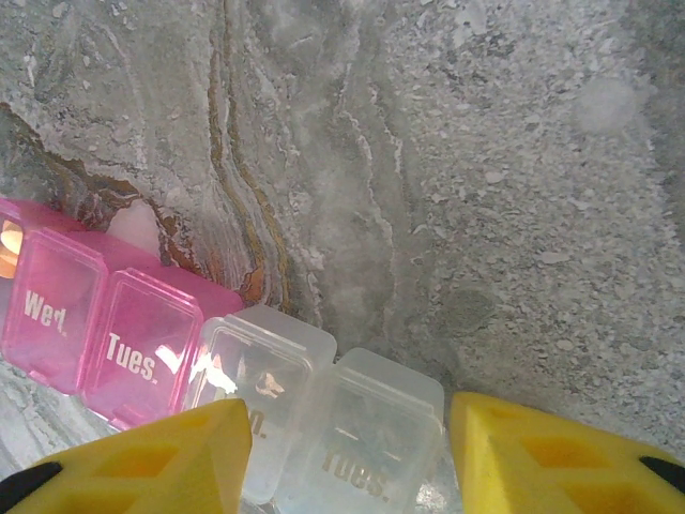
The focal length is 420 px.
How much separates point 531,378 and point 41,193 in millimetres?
156

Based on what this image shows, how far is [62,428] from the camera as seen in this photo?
14.1cm

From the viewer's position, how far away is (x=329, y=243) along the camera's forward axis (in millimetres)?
110

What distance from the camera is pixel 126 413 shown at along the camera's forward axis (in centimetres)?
10.5

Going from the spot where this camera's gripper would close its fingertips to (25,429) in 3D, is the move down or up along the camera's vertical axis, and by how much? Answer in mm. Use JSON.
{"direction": "down", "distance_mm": 25}

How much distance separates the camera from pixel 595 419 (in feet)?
0.315

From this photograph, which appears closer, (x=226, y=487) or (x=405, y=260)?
(x=226, y=487)

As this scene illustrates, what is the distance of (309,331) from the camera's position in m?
0.104

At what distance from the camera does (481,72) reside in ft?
0.316

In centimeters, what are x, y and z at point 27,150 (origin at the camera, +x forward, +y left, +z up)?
(13.5, 10.3, 3.5)

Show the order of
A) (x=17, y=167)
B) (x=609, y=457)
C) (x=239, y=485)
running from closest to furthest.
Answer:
1. (x=609, y=457)
2. (x=239, y=485)
3. (x=17, y=167)

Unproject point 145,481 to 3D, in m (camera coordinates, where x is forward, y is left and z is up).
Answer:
(0.060, 0.029, -0.033)

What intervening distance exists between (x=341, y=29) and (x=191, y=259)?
0.075m

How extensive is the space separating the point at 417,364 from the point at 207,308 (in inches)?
2.12

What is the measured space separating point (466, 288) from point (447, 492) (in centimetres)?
5.3

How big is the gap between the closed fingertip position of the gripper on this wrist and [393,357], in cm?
2.1

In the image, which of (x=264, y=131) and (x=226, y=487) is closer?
(x=226, y=487)

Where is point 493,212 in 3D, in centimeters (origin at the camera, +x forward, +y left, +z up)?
(9.8, -3.5, 1.1)

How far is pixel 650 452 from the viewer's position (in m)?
0.065

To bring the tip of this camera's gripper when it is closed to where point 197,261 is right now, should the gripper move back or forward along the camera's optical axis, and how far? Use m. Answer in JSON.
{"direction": "forward", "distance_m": 0.028}

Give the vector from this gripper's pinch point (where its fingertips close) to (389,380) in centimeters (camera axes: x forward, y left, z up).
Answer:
(0.0, -0.9, 0.8)

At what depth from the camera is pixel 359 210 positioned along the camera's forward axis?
107 millimetres

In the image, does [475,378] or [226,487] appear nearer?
[226,487]

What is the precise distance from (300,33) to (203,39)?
28mm

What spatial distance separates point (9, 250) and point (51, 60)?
0.200ft

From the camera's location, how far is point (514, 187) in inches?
3.80

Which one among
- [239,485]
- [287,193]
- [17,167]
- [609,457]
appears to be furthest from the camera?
[17,167]
